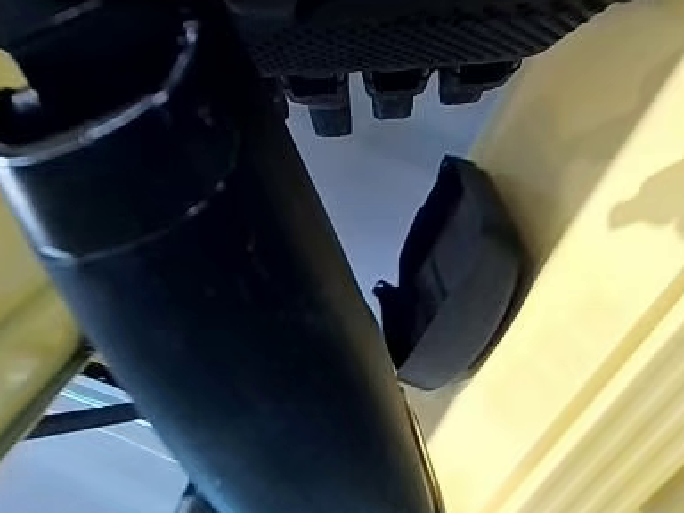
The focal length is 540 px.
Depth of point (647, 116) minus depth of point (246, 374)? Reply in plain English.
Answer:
About 18.1 cm further away.
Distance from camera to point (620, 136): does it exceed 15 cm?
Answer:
Yes.
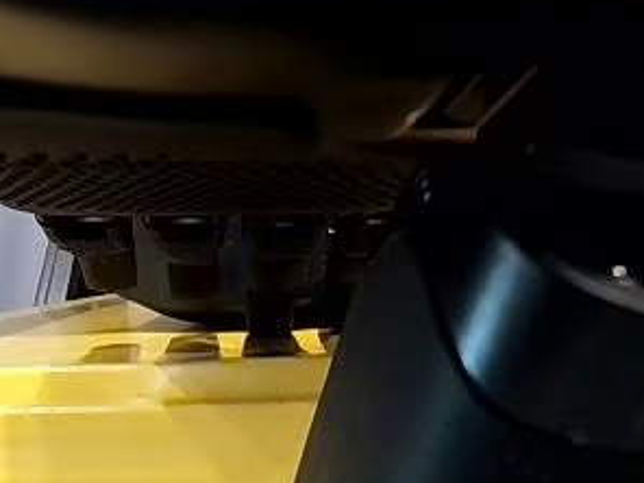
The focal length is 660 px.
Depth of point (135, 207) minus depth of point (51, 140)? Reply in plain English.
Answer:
About 2.4 cm further away.
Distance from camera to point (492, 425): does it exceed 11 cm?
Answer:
No.
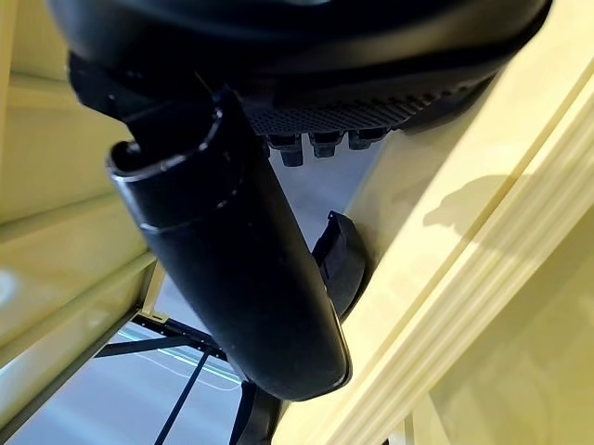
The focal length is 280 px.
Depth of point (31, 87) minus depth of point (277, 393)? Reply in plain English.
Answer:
About 11.9 cm further away.
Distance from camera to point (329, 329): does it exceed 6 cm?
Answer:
Yes.
